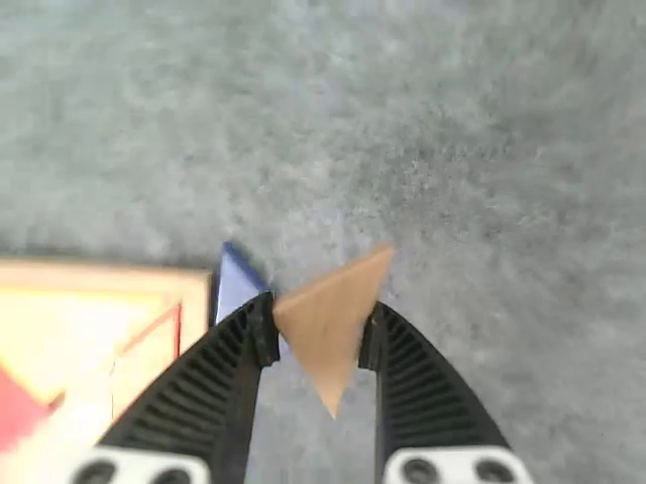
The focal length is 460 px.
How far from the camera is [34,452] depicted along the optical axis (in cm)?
19.3

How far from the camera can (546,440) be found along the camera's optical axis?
20.7cm

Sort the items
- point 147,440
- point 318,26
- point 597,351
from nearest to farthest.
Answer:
point 147,440
point 318,26
point 597,351

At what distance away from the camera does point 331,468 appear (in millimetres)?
205

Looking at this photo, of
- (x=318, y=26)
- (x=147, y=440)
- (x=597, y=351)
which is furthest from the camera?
(x=597, y=351)

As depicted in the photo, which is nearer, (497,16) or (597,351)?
(497,16)

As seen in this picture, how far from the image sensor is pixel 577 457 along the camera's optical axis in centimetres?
20.9

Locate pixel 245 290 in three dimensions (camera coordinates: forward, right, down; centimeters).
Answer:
(18.3, -2.9, 2.2)

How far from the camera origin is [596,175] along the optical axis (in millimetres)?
185

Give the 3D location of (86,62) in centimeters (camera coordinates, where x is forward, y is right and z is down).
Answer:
(17.3, -8.7, -6.6)

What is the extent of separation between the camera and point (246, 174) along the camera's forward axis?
7.15 inches

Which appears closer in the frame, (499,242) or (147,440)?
(147,440)

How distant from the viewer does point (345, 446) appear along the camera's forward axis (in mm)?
203

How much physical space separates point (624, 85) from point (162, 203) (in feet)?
0.61

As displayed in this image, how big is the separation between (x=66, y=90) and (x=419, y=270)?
15.5 cm

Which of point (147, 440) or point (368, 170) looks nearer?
point (147, 440)

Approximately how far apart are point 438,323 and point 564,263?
0.06m

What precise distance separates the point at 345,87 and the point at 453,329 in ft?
0.36

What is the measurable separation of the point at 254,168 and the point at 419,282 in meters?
0.08

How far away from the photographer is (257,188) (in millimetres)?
183

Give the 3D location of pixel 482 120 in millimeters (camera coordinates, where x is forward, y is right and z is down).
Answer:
(180, 65, -46)

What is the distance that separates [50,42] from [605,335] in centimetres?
25.2

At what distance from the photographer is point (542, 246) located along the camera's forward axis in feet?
0.62
